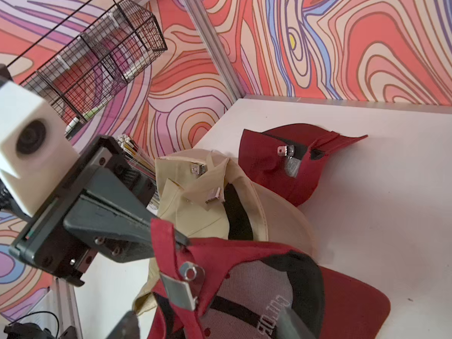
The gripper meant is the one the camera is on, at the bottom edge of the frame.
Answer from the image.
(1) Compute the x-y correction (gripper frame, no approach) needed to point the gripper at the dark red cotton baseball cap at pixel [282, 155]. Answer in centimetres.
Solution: 13.6 centimeters to the right and 9.9 centimeters down
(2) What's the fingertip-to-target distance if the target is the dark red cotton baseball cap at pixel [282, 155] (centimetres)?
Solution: Approx. 43.8 centimeters
